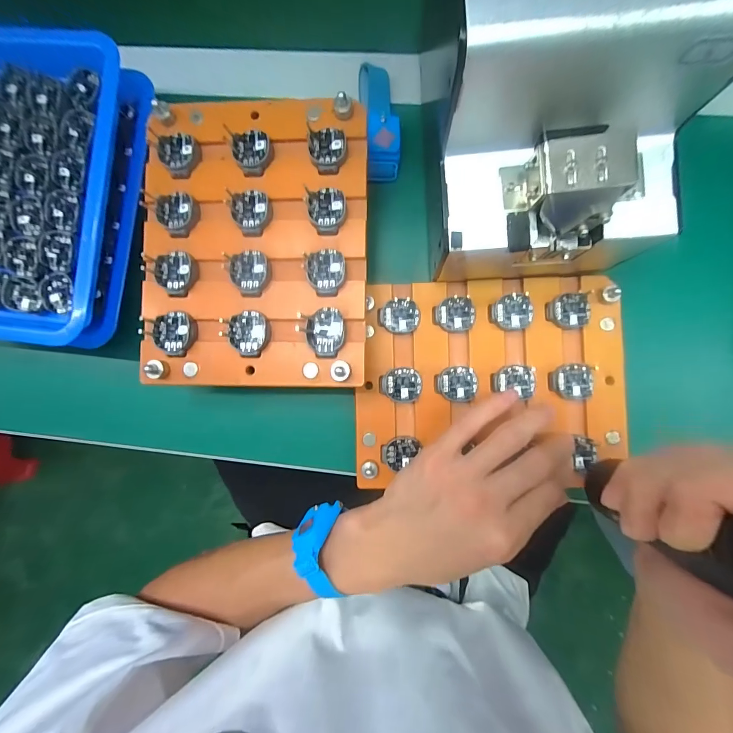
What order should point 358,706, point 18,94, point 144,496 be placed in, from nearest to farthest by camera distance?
point 358,706
point 18,94
point 144,496

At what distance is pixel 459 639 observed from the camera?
0.304 metres

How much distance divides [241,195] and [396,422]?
18.5cm

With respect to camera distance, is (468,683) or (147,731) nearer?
(147,731)

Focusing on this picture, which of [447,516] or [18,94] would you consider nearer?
[447,516]

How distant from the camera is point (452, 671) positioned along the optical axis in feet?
0.887

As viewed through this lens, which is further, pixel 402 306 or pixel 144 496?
pixel 144 496

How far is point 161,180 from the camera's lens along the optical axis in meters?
0.239

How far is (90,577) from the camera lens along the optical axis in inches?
46.29

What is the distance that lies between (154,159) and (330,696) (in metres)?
0.366

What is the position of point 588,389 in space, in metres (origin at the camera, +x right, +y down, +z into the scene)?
(0.153, 0.016, 0.249)

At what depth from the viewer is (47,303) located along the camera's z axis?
25.4 centimetres

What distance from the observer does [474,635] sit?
0.312 metres

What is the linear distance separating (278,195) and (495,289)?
162 mm

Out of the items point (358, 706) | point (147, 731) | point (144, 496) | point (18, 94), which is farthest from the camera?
point (144, 496)

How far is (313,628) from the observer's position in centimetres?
27.5

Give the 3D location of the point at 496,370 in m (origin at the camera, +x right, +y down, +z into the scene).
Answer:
(0.093, 0.003, 0.257)

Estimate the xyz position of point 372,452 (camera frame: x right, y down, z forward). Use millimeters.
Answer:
(4, 62, 261)

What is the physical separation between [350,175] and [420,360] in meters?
0.132

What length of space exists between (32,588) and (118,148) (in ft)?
4.882

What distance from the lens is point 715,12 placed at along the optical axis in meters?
0.131

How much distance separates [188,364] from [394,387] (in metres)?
0.139

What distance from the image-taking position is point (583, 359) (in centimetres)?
25.3
